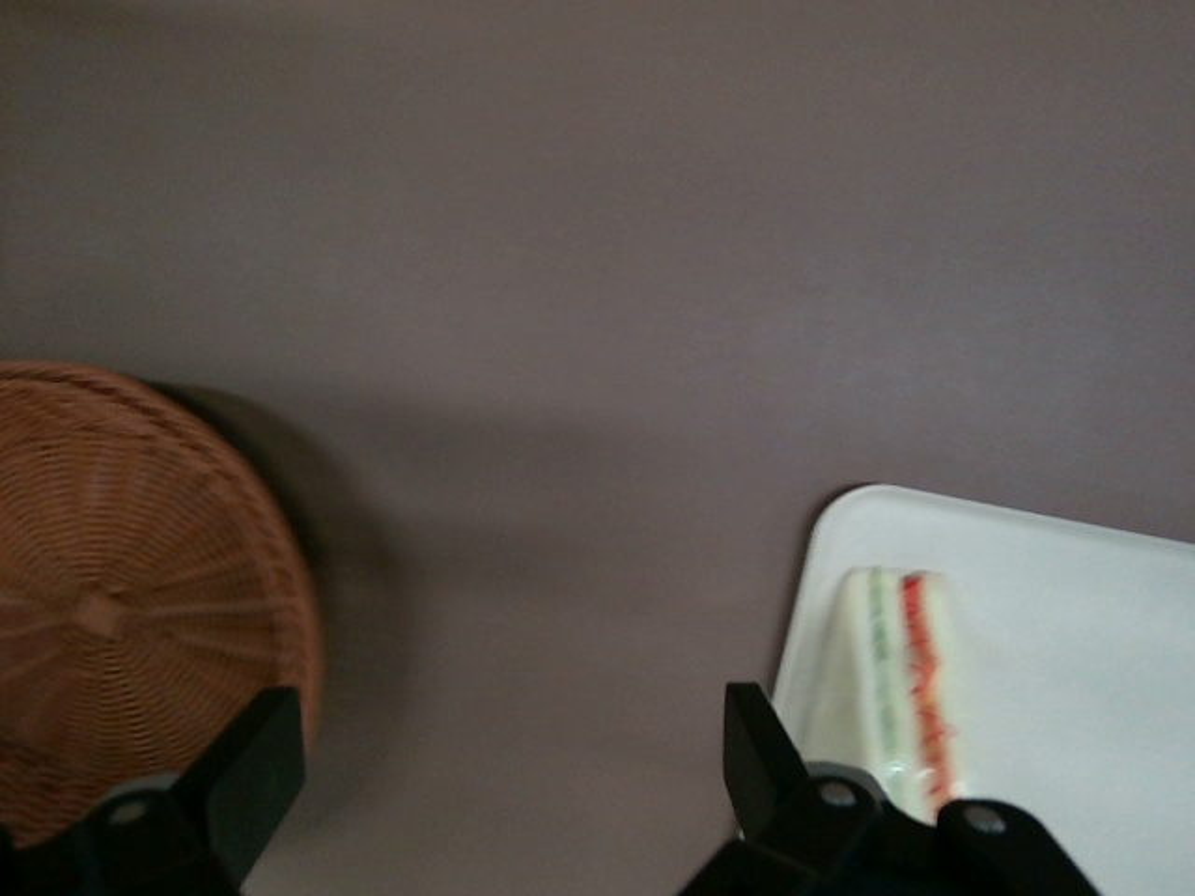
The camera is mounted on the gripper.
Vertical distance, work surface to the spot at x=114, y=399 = 5.5 centimeters.
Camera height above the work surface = 39.6 centimeters.
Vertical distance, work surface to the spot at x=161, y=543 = 1.6 centimeters.
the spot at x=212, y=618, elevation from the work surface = 1.5 centimeters.
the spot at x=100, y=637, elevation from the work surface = 1.6 centimeters.
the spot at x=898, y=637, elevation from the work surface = 2.2 centimeters.
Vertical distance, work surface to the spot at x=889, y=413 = 0.0 centimeters.
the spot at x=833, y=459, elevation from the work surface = 0.0 centimeters.
